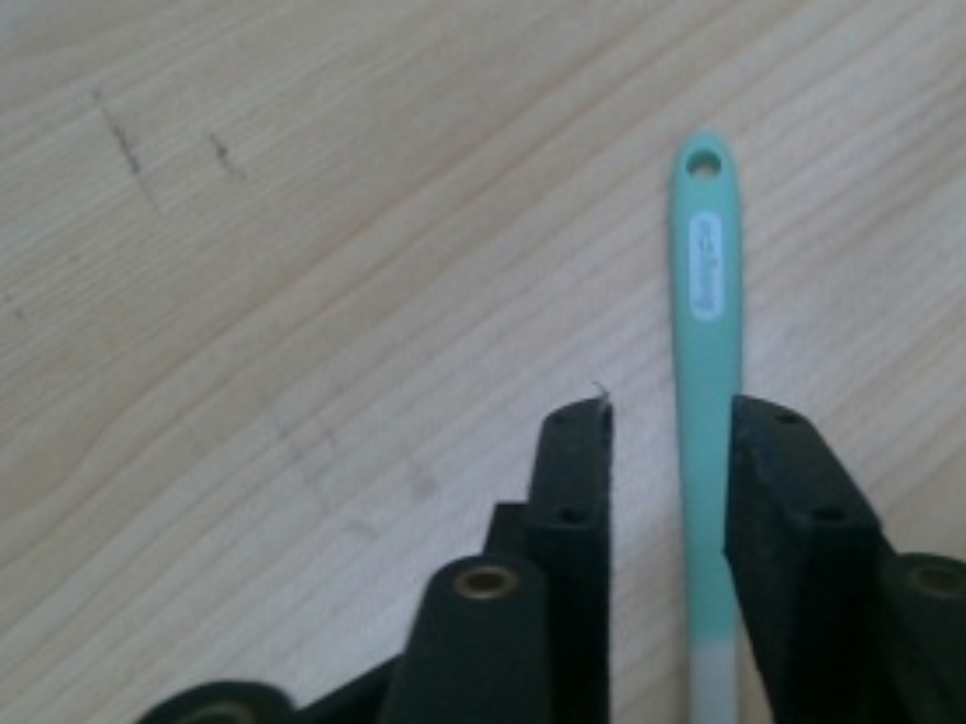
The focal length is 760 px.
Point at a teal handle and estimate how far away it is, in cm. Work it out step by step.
Position in the image: (708, 197)
Endpoints: (705, 134), (705, 638)
Size in pixels = 638 - 134 = 504 px
Real size: about 10.9 cm
Depth = focal length * real size / size in pixels = 760 * 10.9 / 504 = 16.4 cm
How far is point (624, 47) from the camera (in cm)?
18.3
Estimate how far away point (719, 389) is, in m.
0.159
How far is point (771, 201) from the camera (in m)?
0.170
